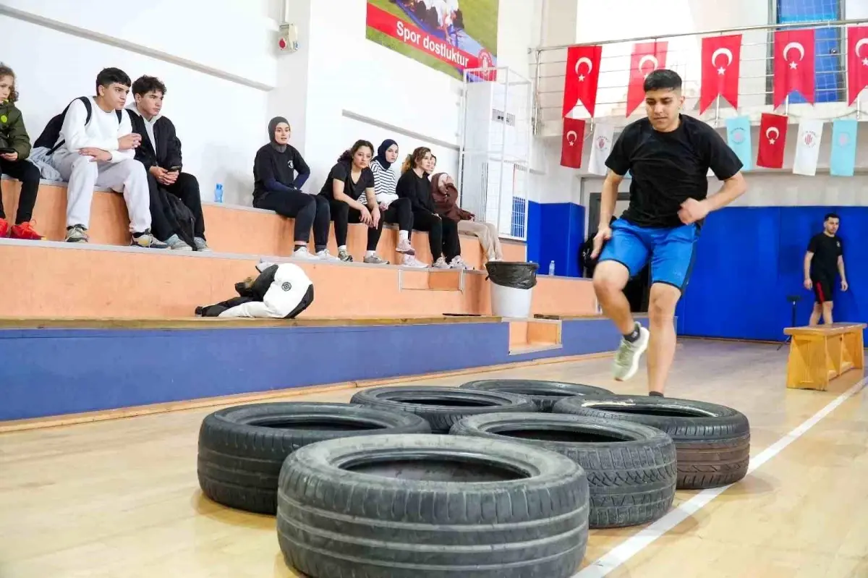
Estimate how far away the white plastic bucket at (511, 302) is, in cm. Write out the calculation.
Edges: (491, 299), (532, 299)
Actual span ≈ 32.9 cm
Span in pixels = 532 − 491 = 41 px
Focal length ≈ 790 px
Distance from the camera = focal length × actual span / span in pixels = 790 × 32.9 / 41 = 633.9 cm
